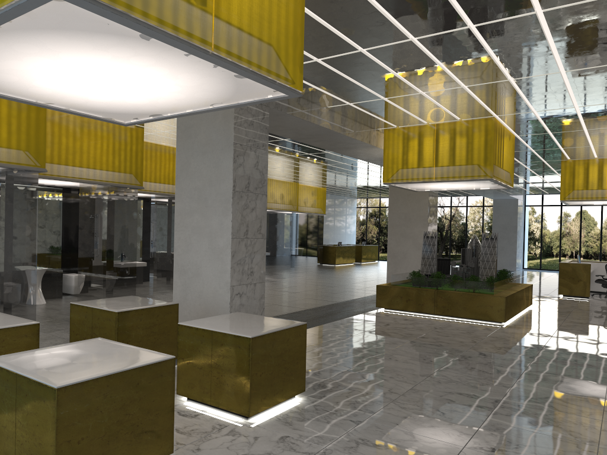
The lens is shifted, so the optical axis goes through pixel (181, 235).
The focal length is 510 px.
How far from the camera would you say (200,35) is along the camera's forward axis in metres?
4.51

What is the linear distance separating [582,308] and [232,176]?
52.9ft

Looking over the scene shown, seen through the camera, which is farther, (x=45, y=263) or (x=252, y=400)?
(x=45, y=263)

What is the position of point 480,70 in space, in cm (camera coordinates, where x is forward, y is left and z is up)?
(1028, -611, 334)

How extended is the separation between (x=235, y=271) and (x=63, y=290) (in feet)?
31.2

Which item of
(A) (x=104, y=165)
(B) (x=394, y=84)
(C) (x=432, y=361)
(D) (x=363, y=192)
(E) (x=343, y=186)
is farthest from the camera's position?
(D) (x=363, y=192)

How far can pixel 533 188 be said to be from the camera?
113 ft

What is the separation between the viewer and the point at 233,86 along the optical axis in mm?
5691

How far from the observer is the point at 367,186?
36.1 meters

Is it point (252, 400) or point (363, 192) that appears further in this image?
point (363, 192)

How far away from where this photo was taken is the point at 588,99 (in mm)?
12225

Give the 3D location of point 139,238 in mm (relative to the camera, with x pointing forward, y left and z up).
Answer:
(22424, 1843, -144)

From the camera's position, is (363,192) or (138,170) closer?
(138,170)

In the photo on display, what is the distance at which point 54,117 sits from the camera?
1450cm

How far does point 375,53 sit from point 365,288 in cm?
1562

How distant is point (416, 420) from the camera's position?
690cm

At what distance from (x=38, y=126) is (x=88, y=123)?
10.6 ft

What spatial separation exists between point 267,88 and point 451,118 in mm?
11206

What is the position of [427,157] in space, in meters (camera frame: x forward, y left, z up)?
(15.39, -7.53, 2.37)

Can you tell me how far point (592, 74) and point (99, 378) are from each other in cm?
1171

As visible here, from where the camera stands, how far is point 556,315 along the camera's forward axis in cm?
1657

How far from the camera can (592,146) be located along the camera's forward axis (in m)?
18.6

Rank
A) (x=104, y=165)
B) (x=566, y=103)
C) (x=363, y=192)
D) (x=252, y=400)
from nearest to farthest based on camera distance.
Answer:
(x=252, y=400) → (x=566, y=103) → (x=104, y=165) → (x=363, y=192)
